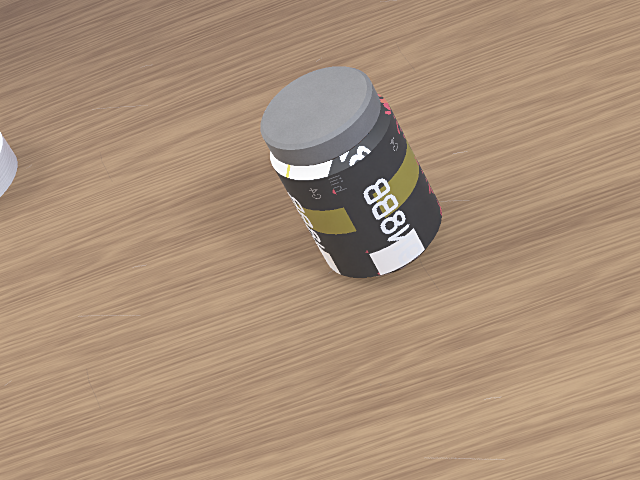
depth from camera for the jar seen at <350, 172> Around 115.6 cm.
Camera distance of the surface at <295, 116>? Around 116.8 cm.
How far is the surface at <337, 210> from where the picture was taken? Around 117.1 cm.
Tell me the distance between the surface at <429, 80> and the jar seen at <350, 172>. Around 17.2 cm.
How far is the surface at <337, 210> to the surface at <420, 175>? Around 5.1 cm.
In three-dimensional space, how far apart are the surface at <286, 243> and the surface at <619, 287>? Around 20.8 cm.
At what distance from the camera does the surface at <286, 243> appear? Around 125.9 cm.
